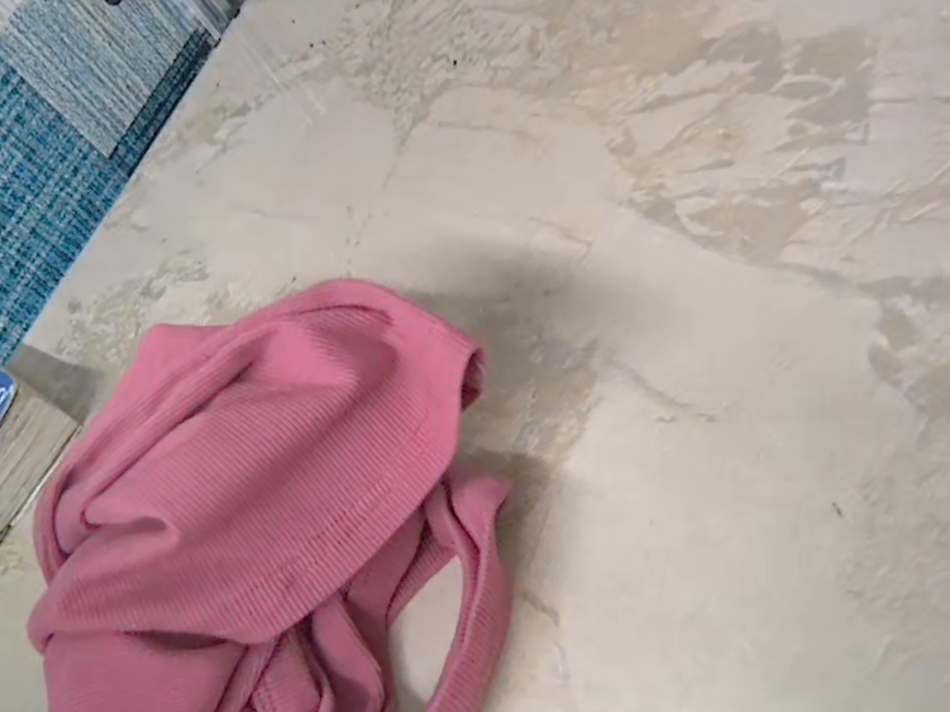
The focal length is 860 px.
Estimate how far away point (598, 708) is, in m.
0.257
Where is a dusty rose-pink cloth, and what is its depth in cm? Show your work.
Location: (253, 505)
Edges: (30, 620), (501, 645)
Size in pixels = sqrt((501 - 30)^2 + (645 - 620)^2) = 472 px
Actual size ≈ 14.5 cm
Depth = focal length * actual size / size in pixels = 860 * 14.5 / 472 = 26.4 cm
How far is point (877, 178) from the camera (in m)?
0.292
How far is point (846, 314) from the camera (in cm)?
27.5
